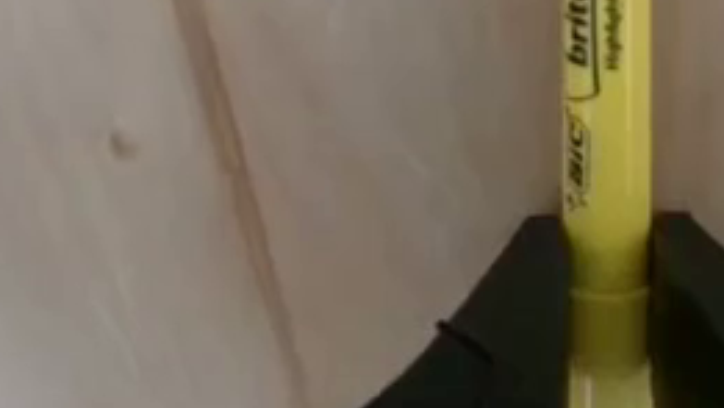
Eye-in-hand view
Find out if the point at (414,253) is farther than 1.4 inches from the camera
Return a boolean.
True
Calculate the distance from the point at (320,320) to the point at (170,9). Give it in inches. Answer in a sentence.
Measured in 3D, the distance from the point at (320,320) to the point at (170,9) is 1.1 inches.
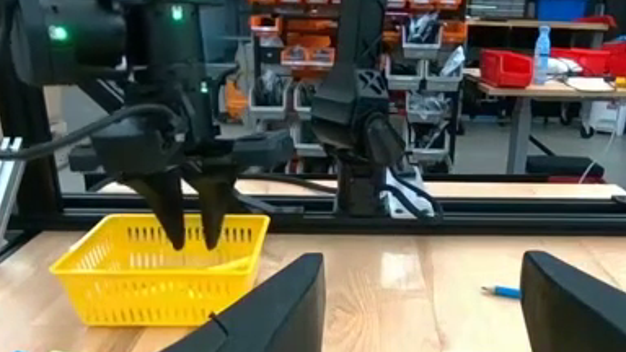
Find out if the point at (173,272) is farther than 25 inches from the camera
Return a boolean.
False
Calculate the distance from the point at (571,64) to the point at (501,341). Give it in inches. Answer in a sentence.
Measured in 3D, the distance from the point at (571,64) to the point at (501,341) is 88.8 inches.
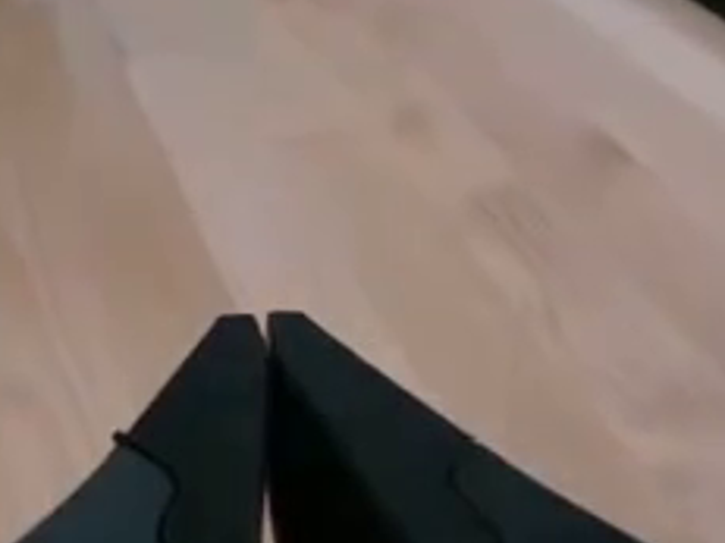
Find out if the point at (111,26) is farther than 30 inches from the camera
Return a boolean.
False
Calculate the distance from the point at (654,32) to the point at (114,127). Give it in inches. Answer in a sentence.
Measured in 3D, the distance from the point at (654,32) to the point at (114,127) is 11.0 inches.
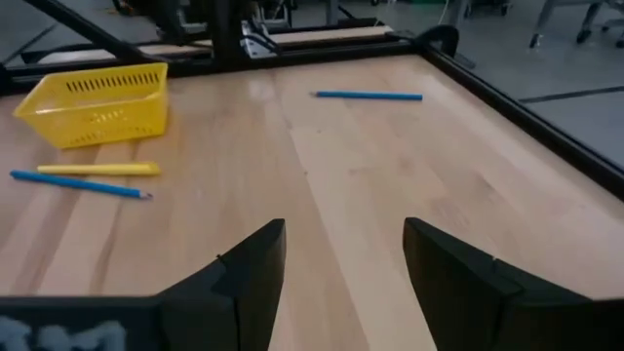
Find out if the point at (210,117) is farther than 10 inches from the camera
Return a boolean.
True
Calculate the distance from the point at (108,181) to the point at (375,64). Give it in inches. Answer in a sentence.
Measured in 3D, the distance from the point at (108,181) to the point at (375,64) is 18.5 inches.
